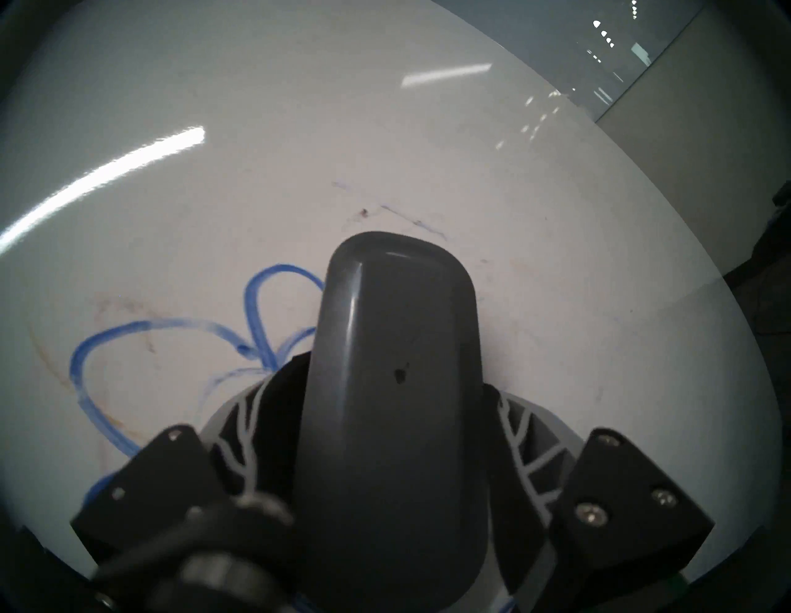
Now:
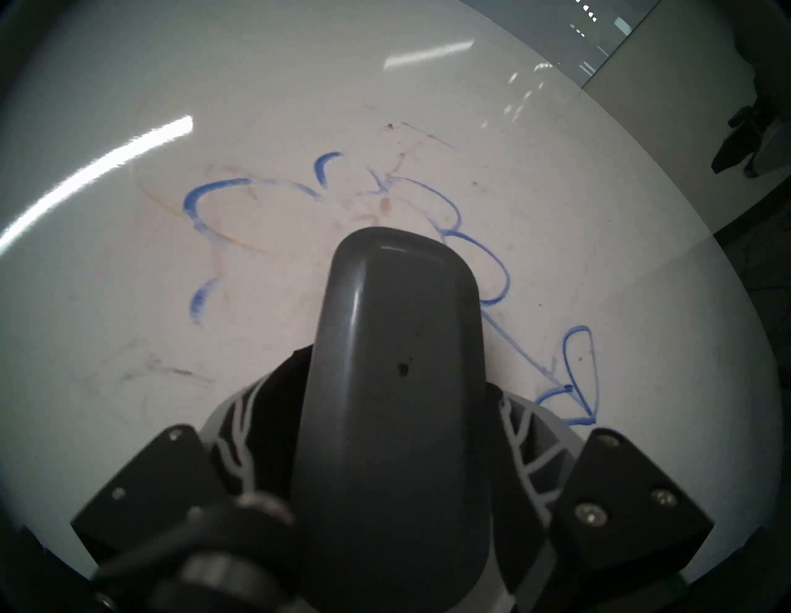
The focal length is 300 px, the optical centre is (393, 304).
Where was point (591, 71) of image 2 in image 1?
[606, 99]
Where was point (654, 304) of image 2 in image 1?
[670, 414]
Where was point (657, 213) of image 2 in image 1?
[679, 284]
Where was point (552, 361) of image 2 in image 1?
hidden
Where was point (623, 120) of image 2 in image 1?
[639, 155]
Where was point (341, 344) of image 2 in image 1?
moved
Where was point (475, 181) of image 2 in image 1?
hidden
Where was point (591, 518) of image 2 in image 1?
on the gripper
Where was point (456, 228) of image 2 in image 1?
hidden
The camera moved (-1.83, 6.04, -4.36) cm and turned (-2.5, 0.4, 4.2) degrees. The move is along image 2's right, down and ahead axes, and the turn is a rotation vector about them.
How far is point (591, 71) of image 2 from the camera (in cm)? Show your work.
Match in image 1: (606, 99)
Lens distortion: too large to triangulate
Estimated depth ~ 130.2 cm
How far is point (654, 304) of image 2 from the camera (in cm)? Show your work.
Match in image 1: (670, 414)
Lens distortion: too large to triangulate
Estimated depth ~ 24.0 cm
